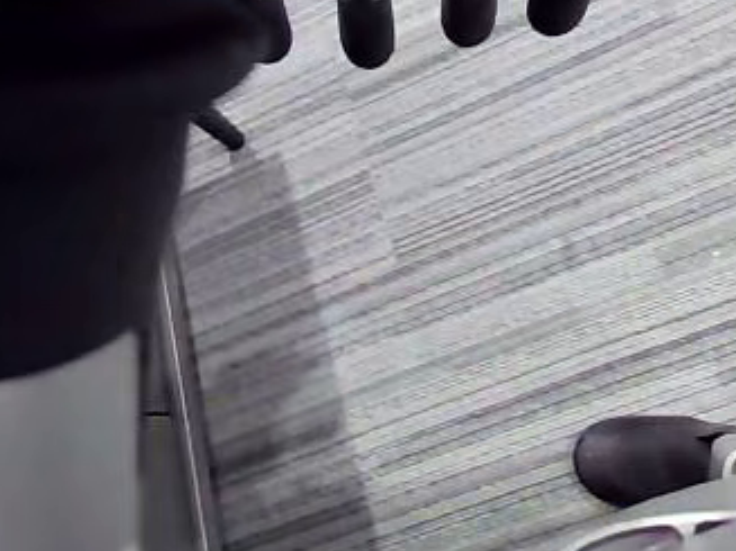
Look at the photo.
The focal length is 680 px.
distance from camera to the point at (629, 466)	21.0 inches
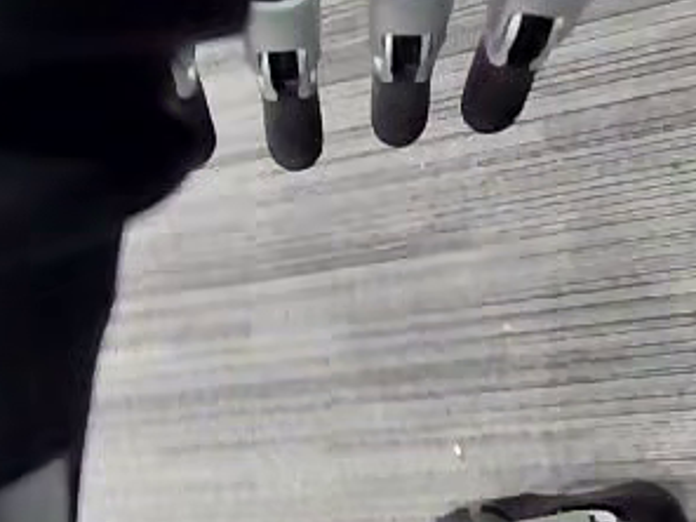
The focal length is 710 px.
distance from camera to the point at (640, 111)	20.8 inches
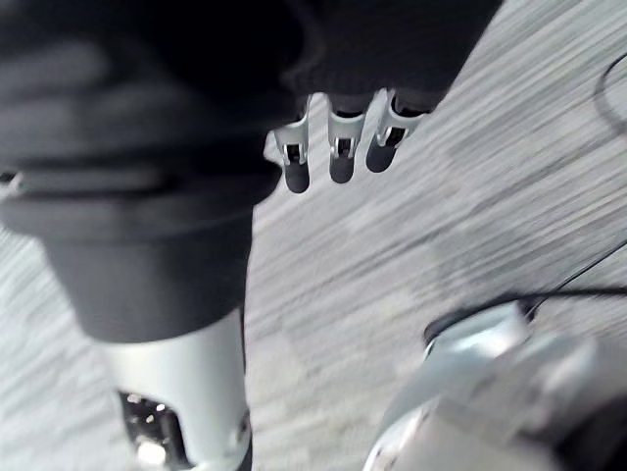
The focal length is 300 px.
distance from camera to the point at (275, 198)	23.2 inches
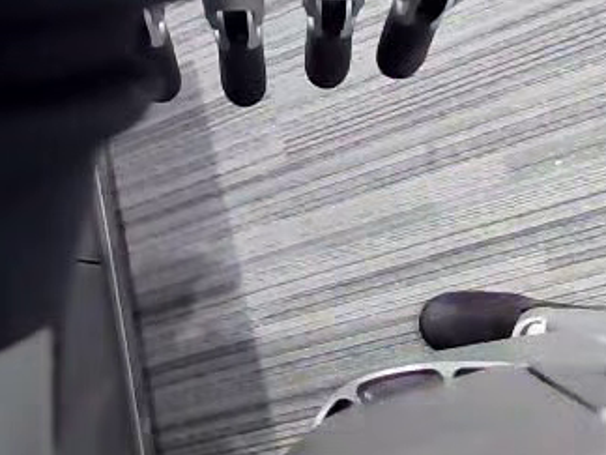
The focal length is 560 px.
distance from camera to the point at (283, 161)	26.9 inches
